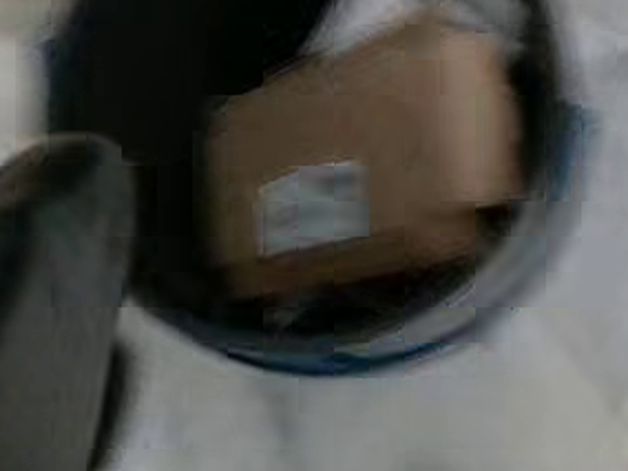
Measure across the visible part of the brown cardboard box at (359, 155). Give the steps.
Real size: about 15.4 cm
Opposite edges: (335, 57), (389, 272)
Apparent size = sqrt((389 - 335)^2 + (272 - 57)^2) = 222 px
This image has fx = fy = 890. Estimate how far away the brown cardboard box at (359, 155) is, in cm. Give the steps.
Distance = focal length * real size / apparent size = 890 * 15.4 / 222 = 61.7 cm
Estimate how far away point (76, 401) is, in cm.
8.4
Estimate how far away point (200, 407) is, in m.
0.712
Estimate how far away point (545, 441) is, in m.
0.677
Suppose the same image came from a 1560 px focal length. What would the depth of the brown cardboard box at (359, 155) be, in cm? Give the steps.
Distance = focal length * real size / apparent size = 1560 * 15.4 / 222 = 108.2 cm
